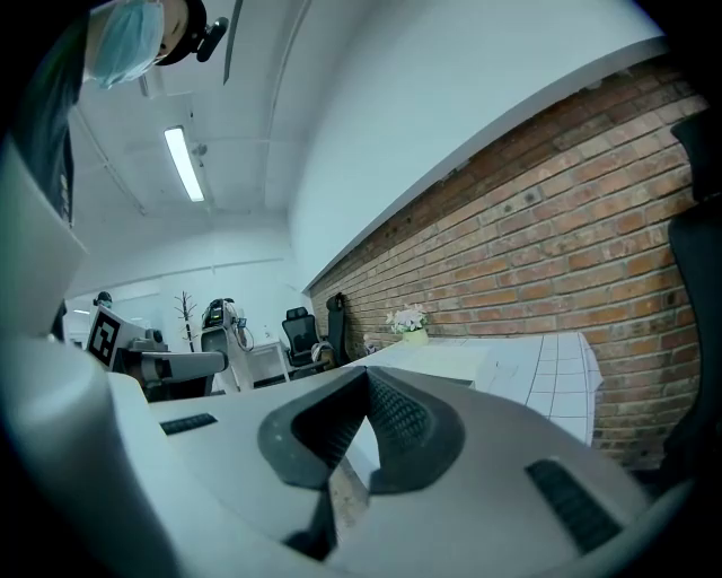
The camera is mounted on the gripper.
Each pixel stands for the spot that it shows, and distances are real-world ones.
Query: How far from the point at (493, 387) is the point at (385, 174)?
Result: My estimate is 925 mm.
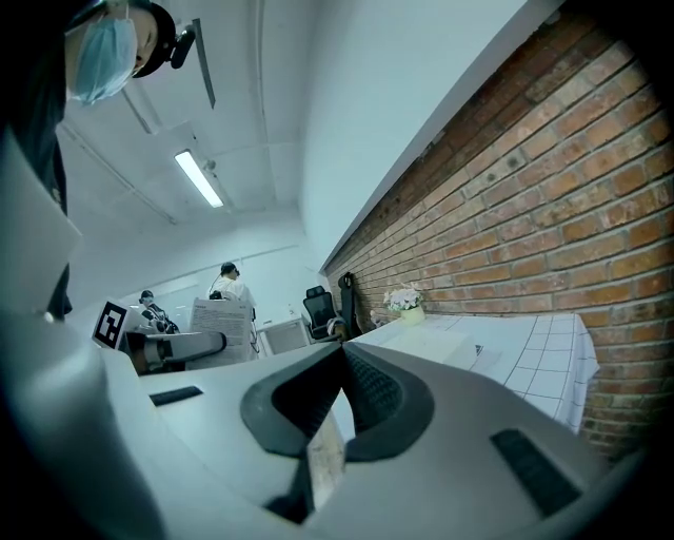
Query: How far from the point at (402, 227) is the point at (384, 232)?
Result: My estimate is 176 mm.
